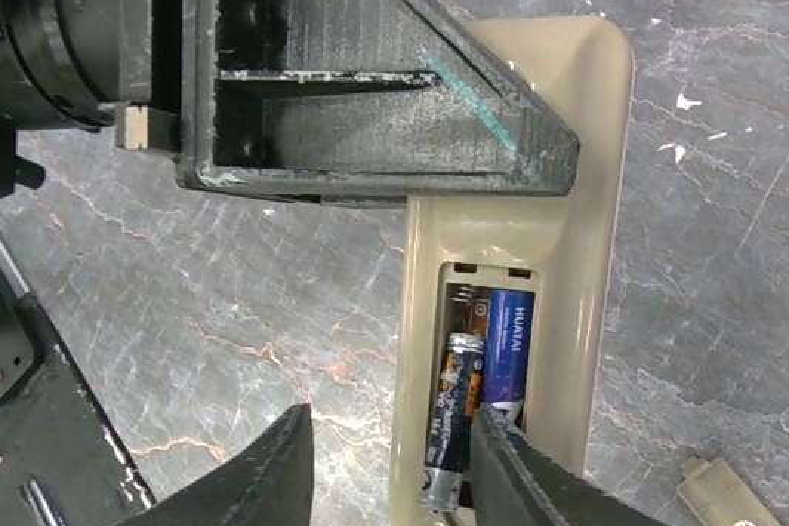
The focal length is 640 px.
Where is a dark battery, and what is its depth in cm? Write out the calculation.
Location: (465, 348)
Opposite edges: (438, 509), (466, 334)
Span in the image = √((466 − 438)² + (509 − 334)²) = 177 px
Actual span ≈ 4.4 cm
Depth = focal length × actual span / span in the image = 640 × 4.4 / 177 = 15.9 cm
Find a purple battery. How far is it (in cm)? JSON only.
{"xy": [509, 334], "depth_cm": 14.4}
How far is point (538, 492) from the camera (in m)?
0.09
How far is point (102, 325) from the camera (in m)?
0.41
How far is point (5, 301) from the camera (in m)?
0.43
